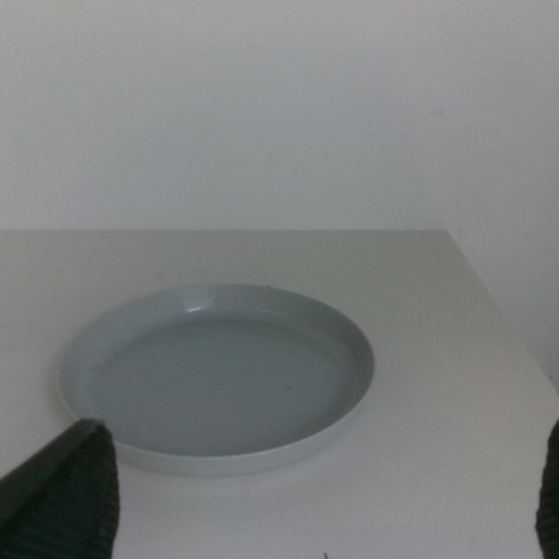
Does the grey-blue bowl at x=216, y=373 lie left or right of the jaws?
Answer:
Left, no doubt.
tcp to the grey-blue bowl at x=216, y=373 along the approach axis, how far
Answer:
The grey-blue bowl at x=216, y=373 is 11 inches ahead.
